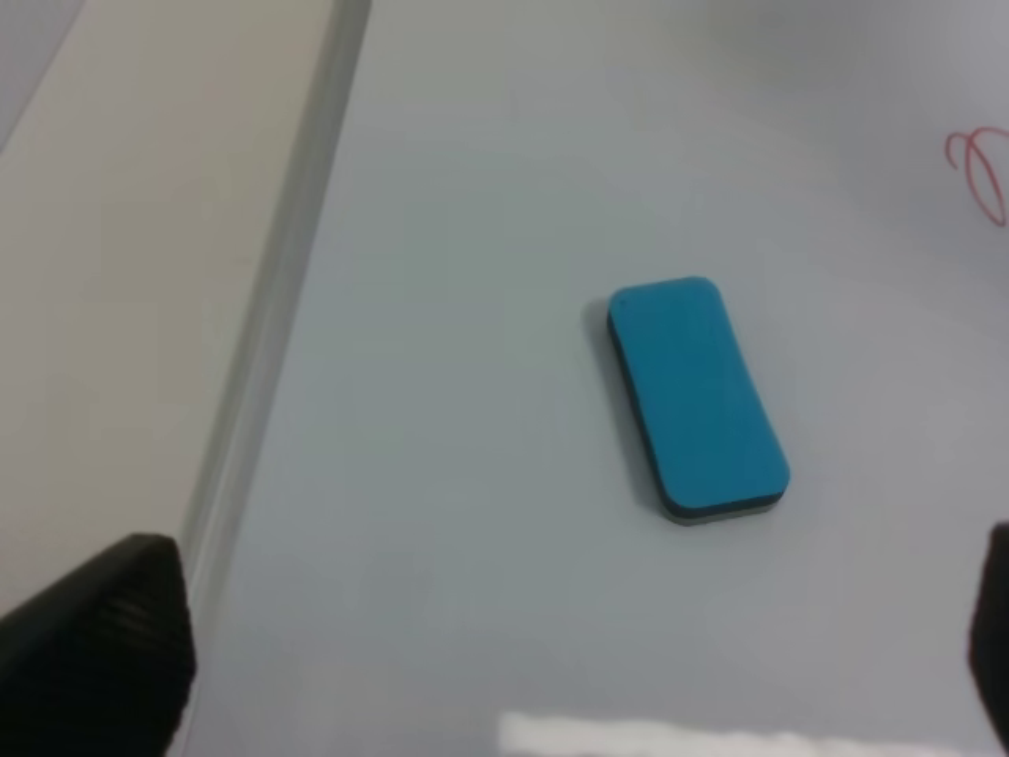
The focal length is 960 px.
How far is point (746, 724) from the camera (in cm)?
34.6
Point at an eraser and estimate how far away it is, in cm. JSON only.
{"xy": [697, 395], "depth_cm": 39.6}
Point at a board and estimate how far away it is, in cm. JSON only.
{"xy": [472, 235], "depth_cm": 46.1}
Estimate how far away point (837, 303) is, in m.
0.436
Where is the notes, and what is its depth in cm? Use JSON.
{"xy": [981, 172], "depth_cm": 47.0}
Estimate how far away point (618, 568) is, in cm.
37.8
